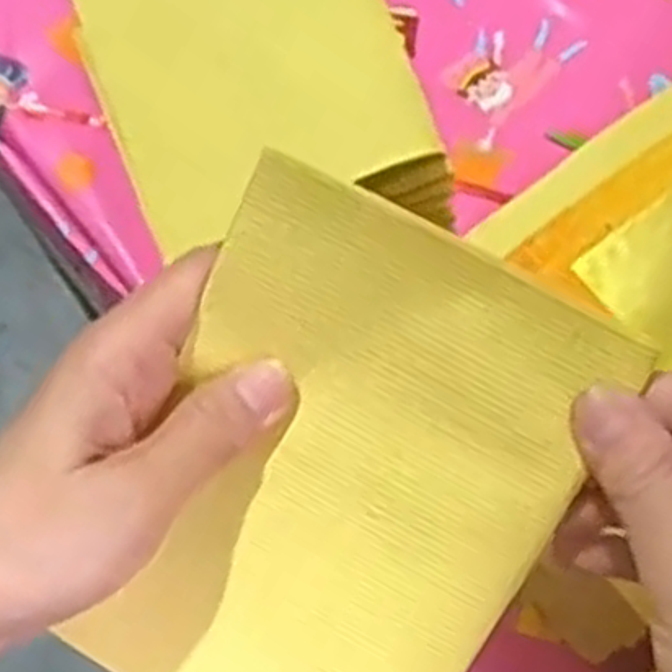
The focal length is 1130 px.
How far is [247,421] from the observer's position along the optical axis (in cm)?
31.1

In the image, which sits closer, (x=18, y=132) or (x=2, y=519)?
(x=2, y=519)

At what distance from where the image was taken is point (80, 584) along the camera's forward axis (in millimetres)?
284

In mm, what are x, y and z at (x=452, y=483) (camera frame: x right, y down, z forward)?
(33, 42, 314)

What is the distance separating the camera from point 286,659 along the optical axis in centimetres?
32.4

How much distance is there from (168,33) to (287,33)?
0.164 feet

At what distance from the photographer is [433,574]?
31.7 centimetres

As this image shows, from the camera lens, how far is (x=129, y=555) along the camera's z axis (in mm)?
287

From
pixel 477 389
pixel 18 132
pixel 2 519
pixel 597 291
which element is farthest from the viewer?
pixel 18 132

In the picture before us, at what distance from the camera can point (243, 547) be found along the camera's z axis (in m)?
0.324

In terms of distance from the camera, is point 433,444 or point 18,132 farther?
point 18,132

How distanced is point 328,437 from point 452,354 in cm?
4.3

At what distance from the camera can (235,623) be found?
1.067ft

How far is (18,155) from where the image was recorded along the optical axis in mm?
534

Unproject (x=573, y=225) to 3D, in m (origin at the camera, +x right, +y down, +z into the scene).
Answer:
(0.095, -0.043, 0.456)

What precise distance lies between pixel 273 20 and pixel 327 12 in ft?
0.074

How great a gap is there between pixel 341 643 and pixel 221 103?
25.7 centimetres

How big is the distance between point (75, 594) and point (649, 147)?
304mm

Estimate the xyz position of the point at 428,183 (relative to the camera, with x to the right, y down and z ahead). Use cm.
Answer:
(3.6, -5.9, 45.2)

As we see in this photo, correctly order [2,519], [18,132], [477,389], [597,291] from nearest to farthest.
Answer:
[2,519] < [477,389] < [597,291] < [18,132]

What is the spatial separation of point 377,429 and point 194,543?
6.3cm

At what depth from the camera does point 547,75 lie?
54.7 centimetres
